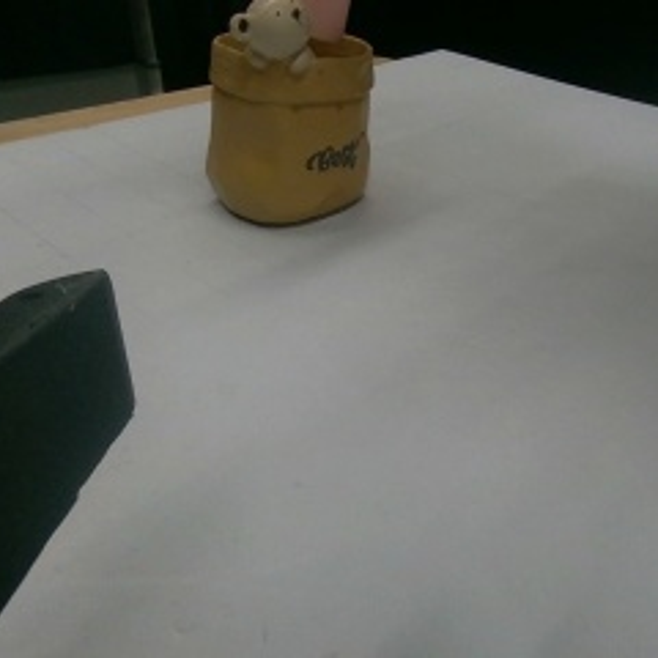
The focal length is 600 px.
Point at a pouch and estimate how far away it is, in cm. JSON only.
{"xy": [289, 127], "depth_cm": 26.8}
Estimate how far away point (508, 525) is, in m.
0.165
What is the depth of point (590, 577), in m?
0.154
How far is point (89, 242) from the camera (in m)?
0.272
